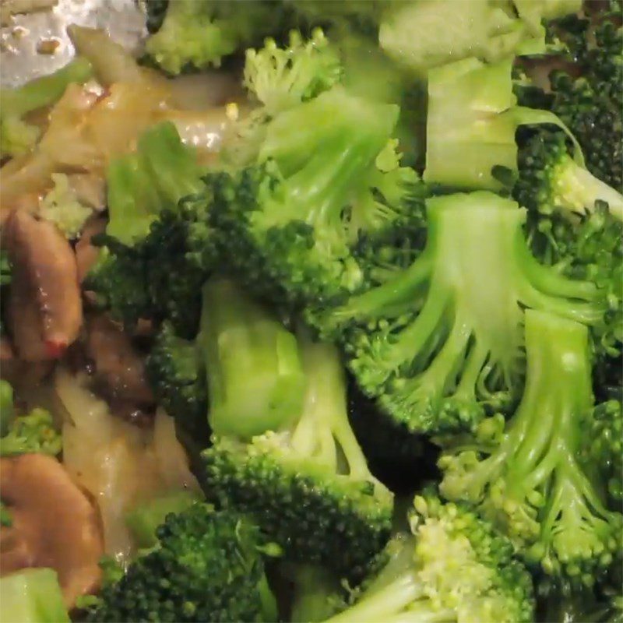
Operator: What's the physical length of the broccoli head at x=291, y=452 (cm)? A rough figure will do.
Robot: 6
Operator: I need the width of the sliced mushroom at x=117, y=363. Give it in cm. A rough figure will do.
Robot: 1
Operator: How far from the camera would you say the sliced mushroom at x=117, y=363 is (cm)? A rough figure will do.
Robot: 28
